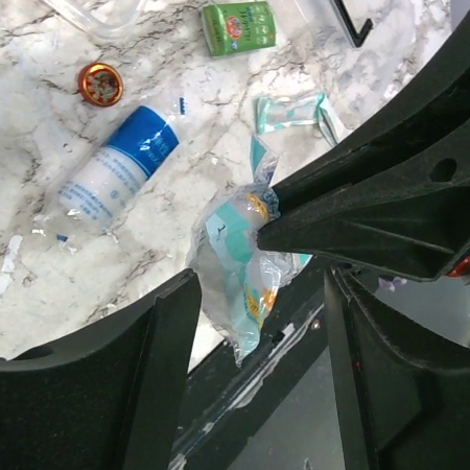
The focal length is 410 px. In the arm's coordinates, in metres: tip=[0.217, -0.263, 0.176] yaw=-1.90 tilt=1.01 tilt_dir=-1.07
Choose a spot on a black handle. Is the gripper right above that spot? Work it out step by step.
Black handle: pixel (358, 39)
Going straight down, the gripper lands at: (244, 270)
Offset right in the image ≈ 0.273 m
Offset up in the image ≈ 0.146 m
Image right, in the arm's axes = (cos(yaw), sin(yaw)) = (cos(-1.90), sin(-1.90)) = (-0.323, -0.946)
Image up, in the arm's axes = (-sin(yaw), cos(yaw)) = (0.946, -0.323)
Move = offset right × image right + offset up × image up = 0.273 × (-0.323, -0.946) + 0.146 × (0.946, -0.323) = (0.050, -0.305) m
Goal = tip + move = (0.217, -0.263) + (0.050, -0.305) = (0.267, -0.568) m
Length of the move = √(0.050² + (-0.305)²) = 0.309 m
Lined up (within 0.02 m)? 0.309 ≥ 0.02, so no
